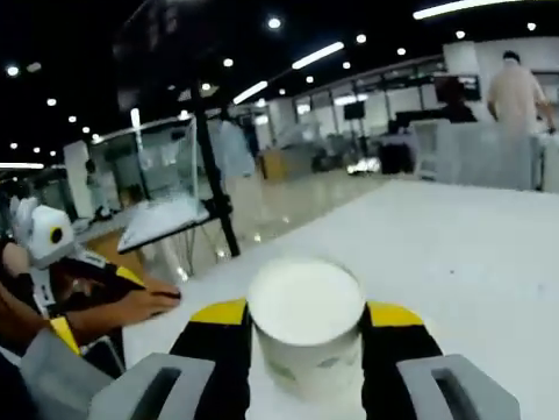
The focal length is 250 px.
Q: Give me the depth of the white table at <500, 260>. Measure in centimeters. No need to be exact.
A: roughly 36 cm
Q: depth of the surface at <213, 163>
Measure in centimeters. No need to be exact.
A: roughly 74 cm
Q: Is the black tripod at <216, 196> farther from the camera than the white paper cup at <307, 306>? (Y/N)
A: Y
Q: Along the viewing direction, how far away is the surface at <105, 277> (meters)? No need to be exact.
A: roughly 0.29 m
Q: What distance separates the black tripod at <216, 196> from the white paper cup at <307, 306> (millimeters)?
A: roughly 701 mm
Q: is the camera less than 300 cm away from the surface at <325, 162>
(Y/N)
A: N
